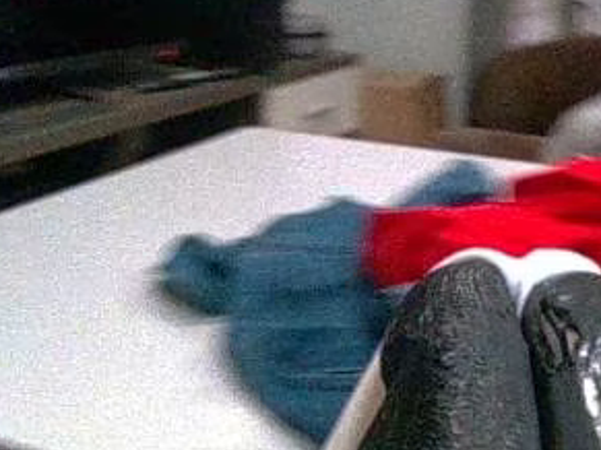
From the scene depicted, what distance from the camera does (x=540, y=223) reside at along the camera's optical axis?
44.4cm

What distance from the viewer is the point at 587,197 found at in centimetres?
45.8

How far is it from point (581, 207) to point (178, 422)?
0.800ft

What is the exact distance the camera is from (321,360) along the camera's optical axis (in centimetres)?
43.9

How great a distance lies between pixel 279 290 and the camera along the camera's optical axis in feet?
1.63

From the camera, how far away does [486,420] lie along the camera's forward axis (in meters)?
0.06

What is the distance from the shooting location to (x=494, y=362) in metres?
0.07

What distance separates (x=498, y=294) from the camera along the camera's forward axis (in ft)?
0.27

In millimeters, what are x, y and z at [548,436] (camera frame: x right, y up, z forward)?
(20, -17, 64)

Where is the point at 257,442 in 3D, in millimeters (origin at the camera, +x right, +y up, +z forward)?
(-20, -106, 414)

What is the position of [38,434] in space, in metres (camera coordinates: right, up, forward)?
(-0.124, -0.102, 0.431)

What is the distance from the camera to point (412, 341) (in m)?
0.07

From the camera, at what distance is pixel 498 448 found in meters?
0.06
